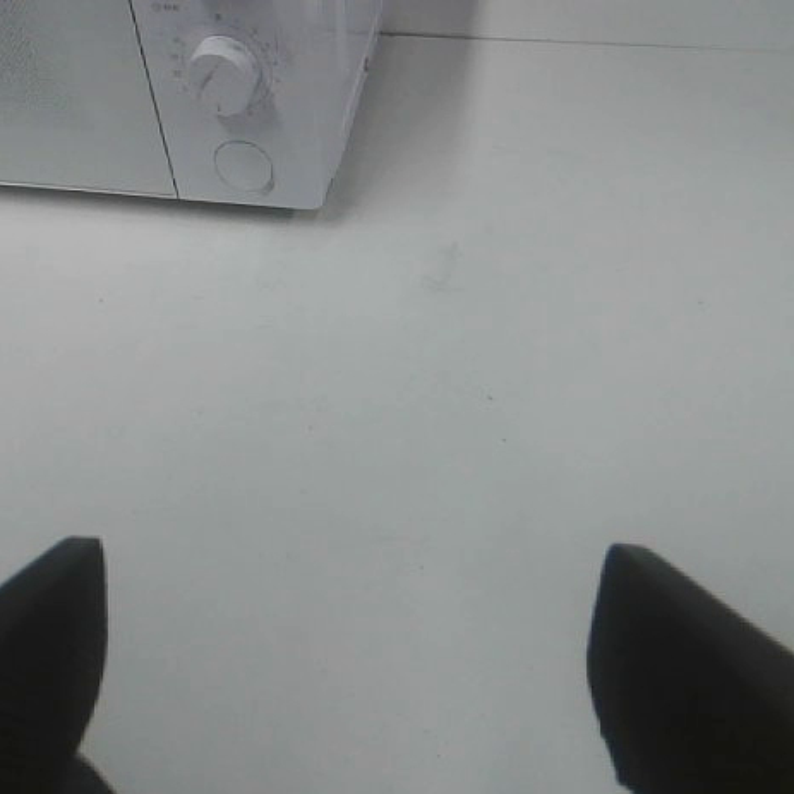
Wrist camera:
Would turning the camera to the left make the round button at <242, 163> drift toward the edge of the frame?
No.
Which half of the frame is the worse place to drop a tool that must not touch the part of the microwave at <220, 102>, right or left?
Left.
